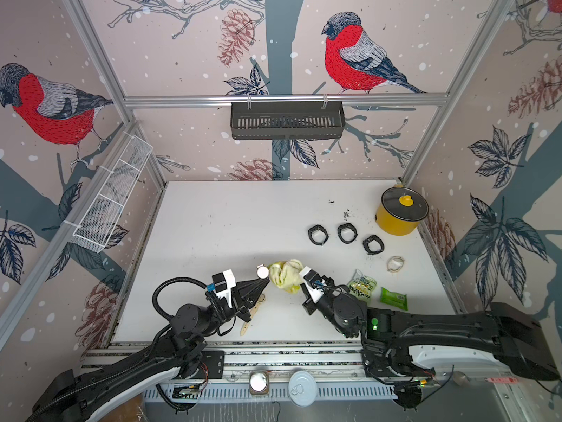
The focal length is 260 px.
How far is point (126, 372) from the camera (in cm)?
51.1
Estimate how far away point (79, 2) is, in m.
0.719
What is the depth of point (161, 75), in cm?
90.0
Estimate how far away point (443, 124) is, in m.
1.006
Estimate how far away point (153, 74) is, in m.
0.900
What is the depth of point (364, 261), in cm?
97.3
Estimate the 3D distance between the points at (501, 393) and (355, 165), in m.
0.902
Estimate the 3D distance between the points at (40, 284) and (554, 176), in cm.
115.6
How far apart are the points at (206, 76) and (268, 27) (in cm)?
26.6
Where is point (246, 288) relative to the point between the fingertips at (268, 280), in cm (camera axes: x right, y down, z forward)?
-5.5, 1.4, -2.5
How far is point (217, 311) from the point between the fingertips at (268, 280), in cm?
14.2
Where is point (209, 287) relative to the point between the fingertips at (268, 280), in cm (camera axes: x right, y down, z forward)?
-13.1, -0.8, -8.3
